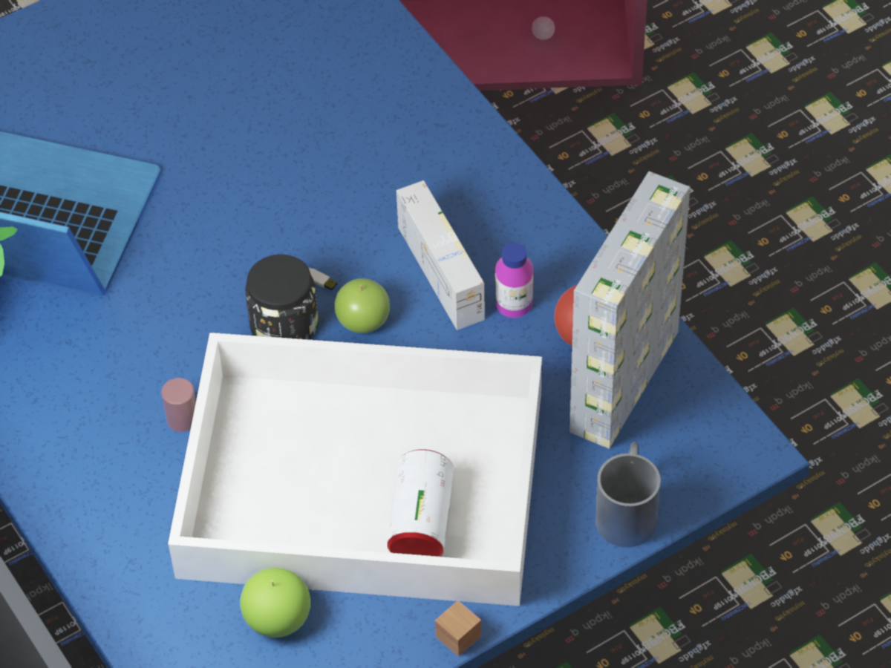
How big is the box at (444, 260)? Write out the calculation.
True size ~ 19.7 cm
Edge pixels: (402, 187), (479, 321)
Size in pixels = sqrt((479 - 402)**2 + (321 - 187)**2) = 155 px
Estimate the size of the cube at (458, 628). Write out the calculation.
True size ~ 4.8 cm
Edge pixels: (443, 613), (473, 643)
Size in pixels = sqrt((473 - 443)**2 + (643 - 613)**2) = 42 px
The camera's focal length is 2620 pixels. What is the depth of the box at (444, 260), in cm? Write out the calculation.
Distance = focal length * true size / size in pixels = 2620 * 19.7 / 155 = 333.0 cm
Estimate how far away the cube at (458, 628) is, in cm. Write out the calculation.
Distance = focal length * true size / size in pixels = 2620 * 4.8 / 42 = 299.4 cm
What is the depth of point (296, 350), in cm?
314.5
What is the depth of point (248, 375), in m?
3.20
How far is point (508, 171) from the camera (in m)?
3.39
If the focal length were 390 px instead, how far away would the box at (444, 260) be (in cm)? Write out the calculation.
Distance = focal length * true size / size in pixels = 390 * 19.7 / 155 = 49.6 cm
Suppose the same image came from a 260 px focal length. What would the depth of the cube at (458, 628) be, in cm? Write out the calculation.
Distance = focal length * true size / size in pixels = 260 * 4.8 / 42 = 29.7 cm
